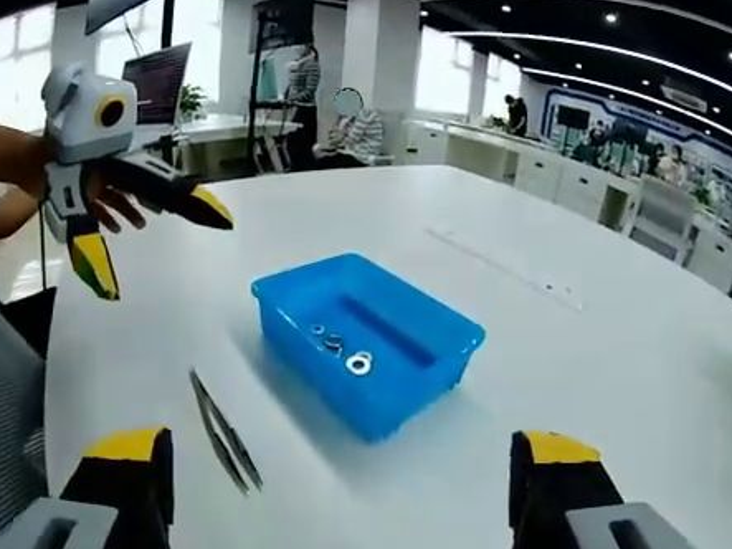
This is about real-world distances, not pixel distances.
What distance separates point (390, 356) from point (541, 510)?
0.220 meters

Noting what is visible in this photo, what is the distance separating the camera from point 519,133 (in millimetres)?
4289

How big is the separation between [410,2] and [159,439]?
5055 millimetres

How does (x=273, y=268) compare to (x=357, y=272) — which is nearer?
(x=357, y=272)

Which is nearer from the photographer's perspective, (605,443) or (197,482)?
(197,482)

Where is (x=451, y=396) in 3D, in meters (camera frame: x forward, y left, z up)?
(0.270, -0.072, -0.099)

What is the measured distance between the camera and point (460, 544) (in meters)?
0.156

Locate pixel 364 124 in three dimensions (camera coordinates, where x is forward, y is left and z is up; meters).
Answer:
(2.224, 0.002, 1.015)

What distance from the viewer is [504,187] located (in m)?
1.047

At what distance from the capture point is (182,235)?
48.9cm

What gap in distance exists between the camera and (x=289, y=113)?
7.388ft

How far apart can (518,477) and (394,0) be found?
15.924ft

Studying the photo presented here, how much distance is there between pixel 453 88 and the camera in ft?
16.454

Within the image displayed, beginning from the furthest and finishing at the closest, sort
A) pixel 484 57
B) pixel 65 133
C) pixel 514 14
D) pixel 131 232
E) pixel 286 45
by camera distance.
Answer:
pixel 484 57 > pixel 514 14 > pixel 286 45 > pixel 131 232 > pixel 65 133

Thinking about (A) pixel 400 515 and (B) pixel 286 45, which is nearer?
(A) pixel 400 515

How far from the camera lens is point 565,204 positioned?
7.311ft

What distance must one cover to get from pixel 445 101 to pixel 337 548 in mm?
5827

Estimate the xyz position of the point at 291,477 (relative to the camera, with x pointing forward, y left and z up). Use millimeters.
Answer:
(191, 45, -128)

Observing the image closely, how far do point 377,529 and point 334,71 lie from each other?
498.2 centimetres

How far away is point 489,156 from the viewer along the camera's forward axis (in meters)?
3.192

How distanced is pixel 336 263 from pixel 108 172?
239mm

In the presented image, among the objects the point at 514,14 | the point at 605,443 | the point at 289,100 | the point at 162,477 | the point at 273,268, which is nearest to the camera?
the point at 162,477

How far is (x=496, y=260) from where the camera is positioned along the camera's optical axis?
0.523m
